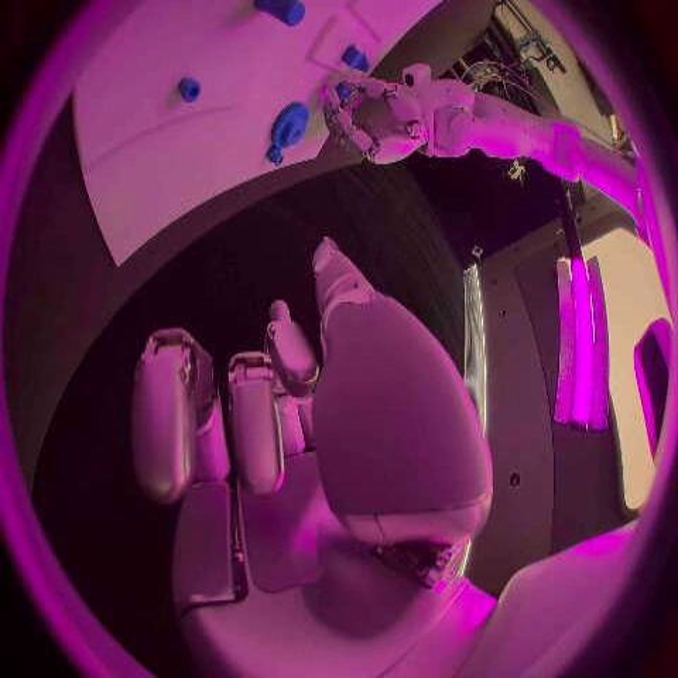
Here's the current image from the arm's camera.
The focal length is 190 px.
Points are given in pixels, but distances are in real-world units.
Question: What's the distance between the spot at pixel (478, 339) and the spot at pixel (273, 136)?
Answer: 256.8 centimeters

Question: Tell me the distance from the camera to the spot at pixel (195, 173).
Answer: 14.2 centimeters

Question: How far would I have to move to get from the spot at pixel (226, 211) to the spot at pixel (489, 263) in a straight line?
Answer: 331.3 centimeters

